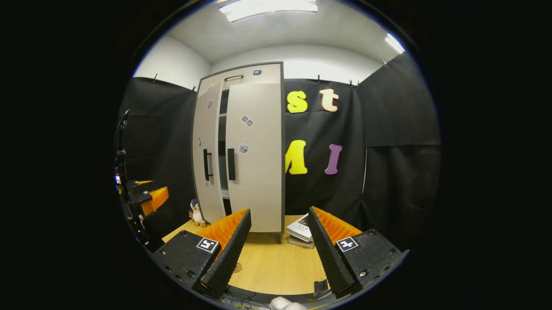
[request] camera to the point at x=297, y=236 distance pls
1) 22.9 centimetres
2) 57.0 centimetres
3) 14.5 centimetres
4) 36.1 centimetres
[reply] 2
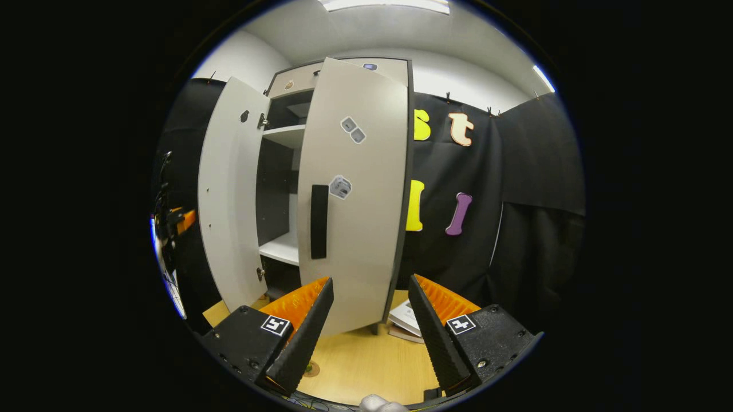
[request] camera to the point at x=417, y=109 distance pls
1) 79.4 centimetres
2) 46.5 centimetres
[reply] 1
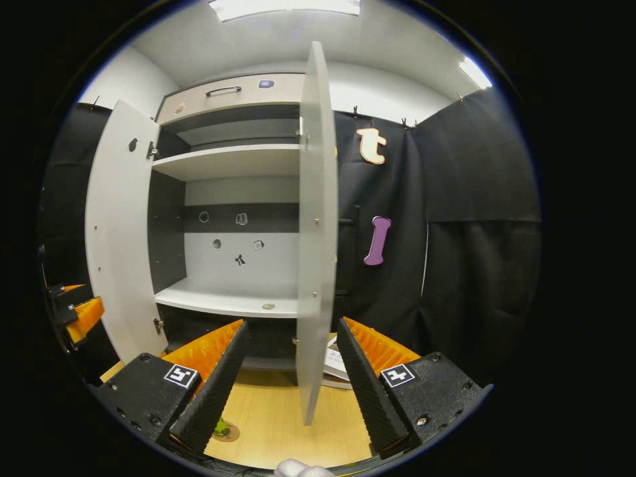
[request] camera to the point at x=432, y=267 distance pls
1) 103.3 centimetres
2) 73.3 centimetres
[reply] 1
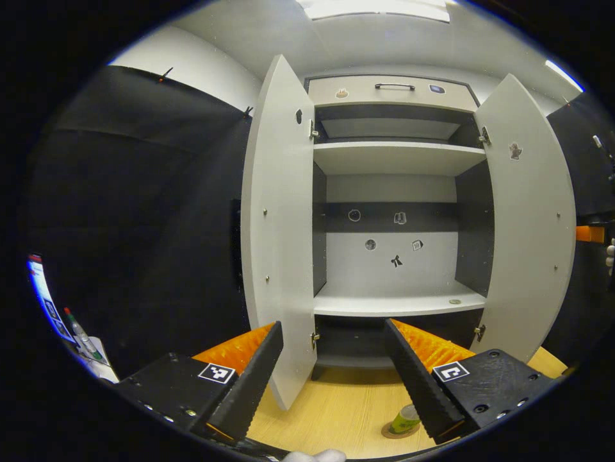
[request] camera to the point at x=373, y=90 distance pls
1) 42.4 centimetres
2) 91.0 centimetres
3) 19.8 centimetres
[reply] 1
